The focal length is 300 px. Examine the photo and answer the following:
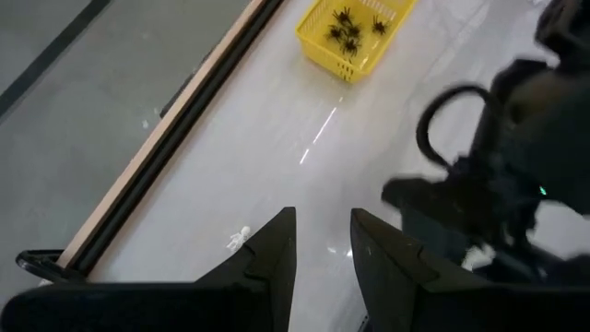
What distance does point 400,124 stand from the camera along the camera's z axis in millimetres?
424

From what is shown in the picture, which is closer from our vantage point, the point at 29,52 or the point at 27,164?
the point at 27,164

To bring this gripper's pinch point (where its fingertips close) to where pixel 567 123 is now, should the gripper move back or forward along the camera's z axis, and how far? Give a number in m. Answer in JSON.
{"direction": "forward", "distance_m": 0.029}

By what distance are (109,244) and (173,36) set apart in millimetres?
1278

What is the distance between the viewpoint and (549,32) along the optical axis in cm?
17.5

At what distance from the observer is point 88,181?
1.216 metres

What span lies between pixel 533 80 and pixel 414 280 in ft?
0.597

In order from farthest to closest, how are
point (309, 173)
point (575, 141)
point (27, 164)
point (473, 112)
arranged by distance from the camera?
point (27, 164)
point (473, 112)
point (309, 173)
point (575, 141)

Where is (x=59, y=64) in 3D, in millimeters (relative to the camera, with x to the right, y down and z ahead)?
(-1081, -477, 1339)

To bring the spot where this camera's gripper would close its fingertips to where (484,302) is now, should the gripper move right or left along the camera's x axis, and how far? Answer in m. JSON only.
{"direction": "right", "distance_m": 0.016}

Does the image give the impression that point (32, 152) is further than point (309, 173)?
Yes

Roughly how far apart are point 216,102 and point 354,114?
0.196m

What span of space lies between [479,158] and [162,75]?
140.0 centimetres

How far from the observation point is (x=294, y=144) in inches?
16.18

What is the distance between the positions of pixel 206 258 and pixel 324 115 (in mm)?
247

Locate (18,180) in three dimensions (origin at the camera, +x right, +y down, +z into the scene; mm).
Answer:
(-1145, 45, 1213)

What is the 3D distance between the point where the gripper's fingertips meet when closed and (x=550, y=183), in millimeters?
132

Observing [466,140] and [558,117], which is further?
[466,140]

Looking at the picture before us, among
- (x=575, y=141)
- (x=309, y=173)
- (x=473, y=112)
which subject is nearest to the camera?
(x=575, y=141)

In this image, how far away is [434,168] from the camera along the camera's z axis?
411mm

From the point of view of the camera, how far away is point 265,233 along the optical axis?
8.2cm

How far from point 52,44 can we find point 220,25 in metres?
0.776

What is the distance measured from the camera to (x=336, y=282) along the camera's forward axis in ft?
1.225

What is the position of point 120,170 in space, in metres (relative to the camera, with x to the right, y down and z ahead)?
(-0.734, 0.004, 1.227)

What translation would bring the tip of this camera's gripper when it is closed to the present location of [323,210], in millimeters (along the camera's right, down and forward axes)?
(23, 35, 283)

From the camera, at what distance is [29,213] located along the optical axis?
1.183 m

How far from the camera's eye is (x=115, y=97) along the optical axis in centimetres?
130.4
